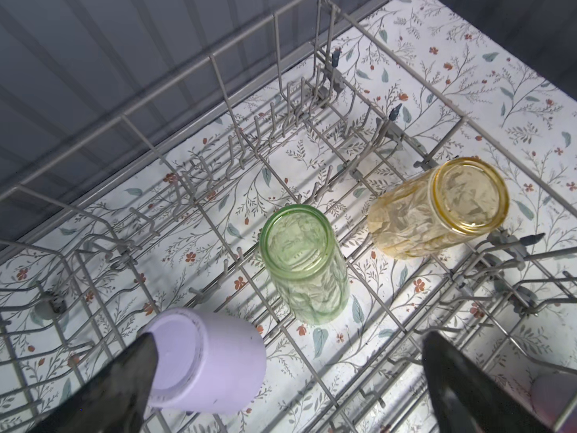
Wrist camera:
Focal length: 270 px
Query: teleop check: sideways distance from claw to the pink cup at x=210, y=347? Reply in plain English.
Result: Compared with the fingertips, the pink cup at x=210, y=347 sits off to the side by 5.7 cm left.
Query: how far forward must the claw go to be level with the dish rack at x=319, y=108
Reply in plain English.
Result: Ignoring sideways offset, the dish rack is ahead of the fingertips along the gripper's axis by 35.8 cm.
Query: To get the tool pointing straight at the dish rack, which way do I go and by how much? Reply in plain English.
Result: To face the dish rack head-on, the hand should translate 4.7 cm right and 1.4 cm up.
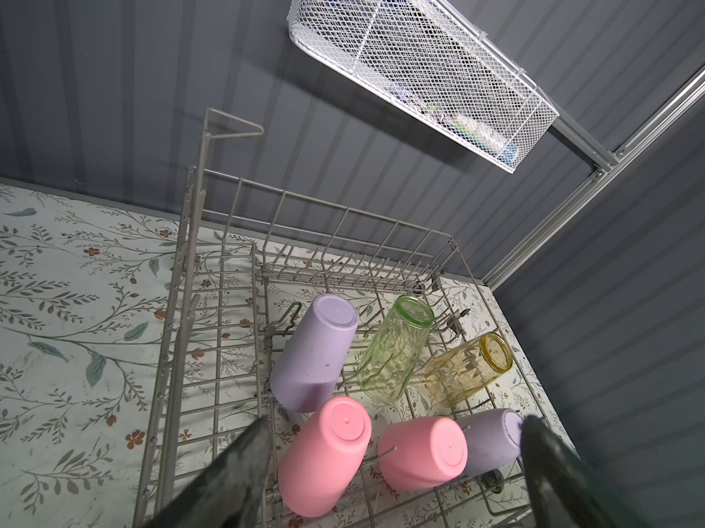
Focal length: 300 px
Query: teleop check: sideways distance from claw to the pink cup at x=320, y=464? Reply in plain English.
Result: Compared with the fingertips, the pink cup at x=320, y=464 sits off to the side by 7.3 cm left.
Query: how far forward must the claw go to be level with the pink cup at x=320, y=464
Reply in plain English.
Result: Ignoring sideways offset, the pink cup at x=320, y=464 is ahead of the fingertips along the gripper's axis by 11.2 cm.
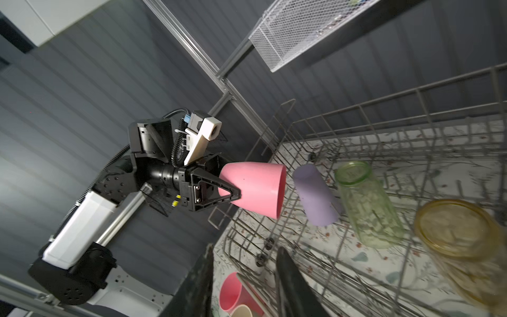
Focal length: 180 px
Query: teleop check: sideways distance from claw to the pink cup at x=259, y=178? Reply in plain English.
Result: Compared with the fingertips, the pink cup at x=259, y=178 sits off to the side by 1.8 cm right.
Query: how far forward must the claw go to be level with the pink cup at x=259, y=178
Reply in plain English.
Result: Ignoring sideways offset, the pink cup at x=259, y=178 is ahead of the fingertips along the gripper's axis by 15.7 cm.
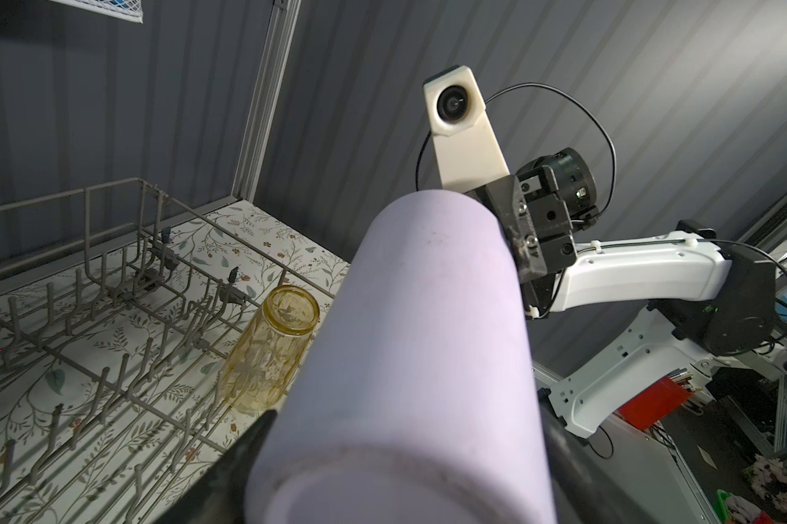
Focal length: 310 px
Query: teleop check: sideways distance from claw to the dish rack at x=93, y=460? Reply in plain English.
Result: Compared with the fingertips, the dish rack at x=93, y=460 sits off to the side by 28.4 cm left.
Query: how far forward must the claw go to be level with the dish rack at x=93, y=460
Reply in plain English.
Result: Ignoring sideways offset, the dish rack at x=93, y=460 is ahead of the fingertips along the gripper's axis by 10.7 cm.
